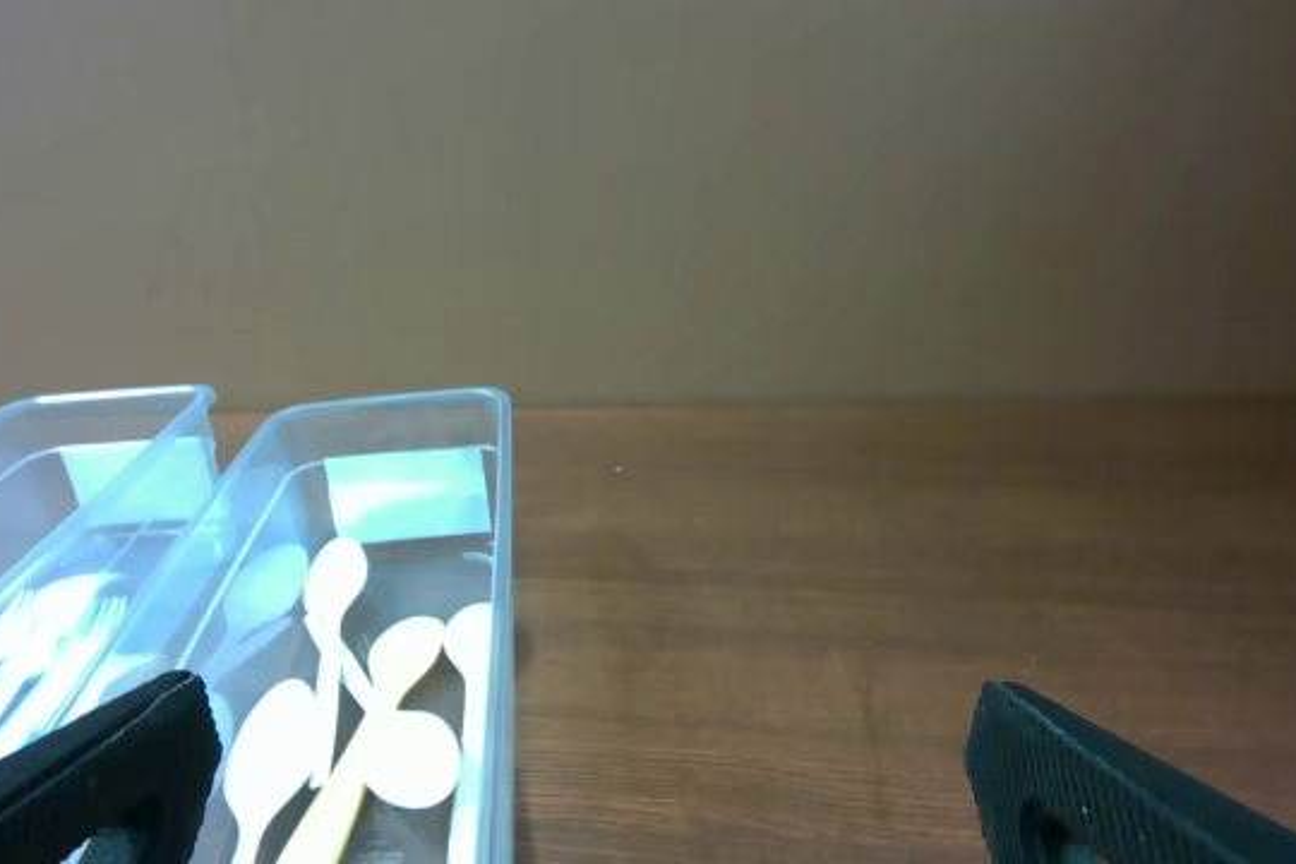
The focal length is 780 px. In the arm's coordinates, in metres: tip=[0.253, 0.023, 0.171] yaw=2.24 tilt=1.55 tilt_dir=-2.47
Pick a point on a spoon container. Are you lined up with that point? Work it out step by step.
Spoon container: pixel (346, 634)
Going straight down, the gripper lands: below the image
Error right in the image ~ -0.135 m
Error up in the image ~ 0.232 m
Image right, in the arm's axes = (cos(yaw), sin(yaw)) = (cos(2.24), sin(2.24)) = (-0.620, 0.784)
Image up, in the arm's axes = (-sin(yaw), cos(yaw)) = (-0.784, -0.620)
Move = error right * image right + error up * image up = -0.135 * (-0.620, 0.784) + 0.232 * (-0.784, -0.620) = (-0.098, -0.250) m
New position = tip + move = (0.253, 0.023) + (-0.098, -0.250) = (0.155, -0.227) m
Distance to move = sqrt((-0.098)**2 + (-0.250)**2) = 0.269 m
Lined up (within 0.02 m)? 0.269 >= 0.02, so no
